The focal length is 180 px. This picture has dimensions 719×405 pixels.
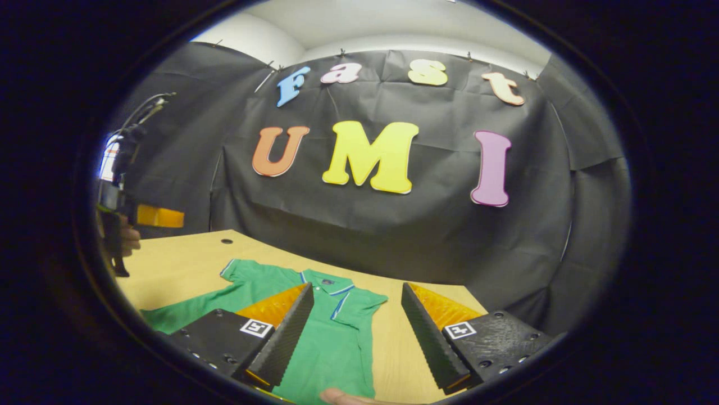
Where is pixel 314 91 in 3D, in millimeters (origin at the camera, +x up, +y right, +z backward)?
(711, -251, -751)

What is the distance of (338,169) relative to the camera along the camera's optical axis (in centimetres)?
67.8

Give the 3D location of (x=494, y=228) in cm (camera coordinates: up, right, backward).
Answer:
(-8.3, 48.6, -51.7)

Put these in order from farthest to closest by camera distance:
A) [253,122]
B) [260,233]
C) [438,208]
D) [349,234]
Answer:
[253,122], [260,233], [349,234], [438,208]

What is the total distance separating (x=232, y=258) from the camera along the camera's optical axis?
1.681 feet

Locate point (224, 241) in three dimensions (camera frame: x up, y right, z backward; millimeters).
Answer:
(-170, -618, -627)

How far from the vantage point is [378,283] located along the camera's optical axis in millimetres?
578

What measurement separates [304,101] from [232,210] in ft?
2.50

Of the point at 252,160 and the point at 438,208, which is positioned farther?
the point at 252,160

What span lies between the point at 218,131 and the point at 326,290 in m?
1.22

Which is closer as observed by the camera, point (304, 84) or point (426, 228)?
point (426, 228)

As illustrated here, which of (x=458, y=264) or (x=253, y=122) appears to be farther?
(x=253, y=122)

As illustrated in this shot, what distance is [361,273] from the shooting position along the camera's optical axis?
2.110ft

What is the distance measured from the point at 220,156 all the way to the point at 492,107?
150.8 centimetres

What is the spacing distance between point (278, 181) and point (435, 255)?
2.384ft

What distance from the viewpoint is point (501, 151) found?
476 millimetres

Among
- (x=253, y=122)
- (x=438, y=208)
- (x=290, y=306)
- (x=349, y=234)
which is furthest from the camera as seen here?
(x=253, y=122)

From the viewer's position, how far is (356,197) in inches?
25.57

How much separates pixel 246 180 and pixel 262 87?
0.85 meters

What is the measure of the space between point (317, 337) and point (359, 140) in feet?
2.40

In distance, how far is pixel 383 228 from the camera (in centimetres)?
61.7

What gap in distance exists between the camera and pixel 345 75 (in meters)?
0.71

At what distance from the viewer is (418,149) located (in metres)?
0.60
